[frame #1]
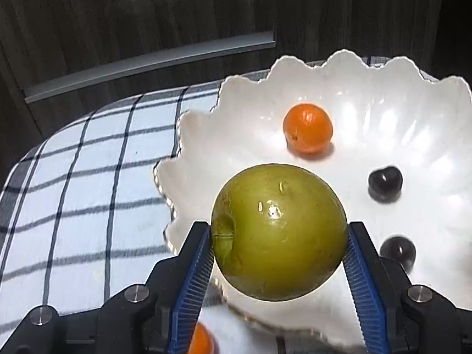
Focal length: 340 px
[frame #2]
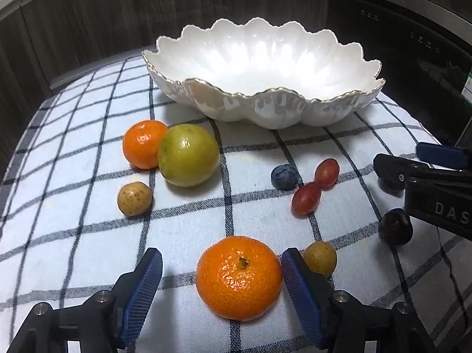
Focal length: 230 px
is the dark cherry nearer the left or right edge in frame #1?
right

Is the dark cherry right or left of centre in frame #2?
right

